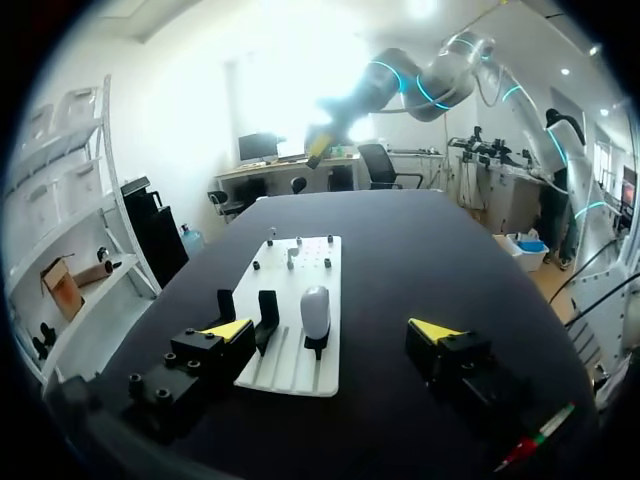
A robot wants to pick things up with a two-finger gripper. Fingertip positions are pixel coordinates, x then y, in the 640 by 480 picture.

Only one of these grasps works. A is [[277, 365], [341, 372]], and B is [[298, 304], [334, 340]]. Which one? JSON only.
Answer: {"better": "B", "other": "misses"}

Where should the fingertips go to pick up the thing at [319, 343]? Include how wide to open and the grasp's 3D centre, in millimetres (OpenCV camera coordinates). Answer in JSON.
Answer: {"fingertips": [[294, 322], [340, 323]], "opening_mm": 45, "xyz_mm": [-12, 75, 192]}

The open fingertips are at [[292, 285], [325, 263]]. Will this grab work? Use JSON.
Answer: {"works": false, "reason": "misses"}

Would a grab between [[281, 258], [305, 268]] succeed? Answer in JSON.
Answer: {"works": true}

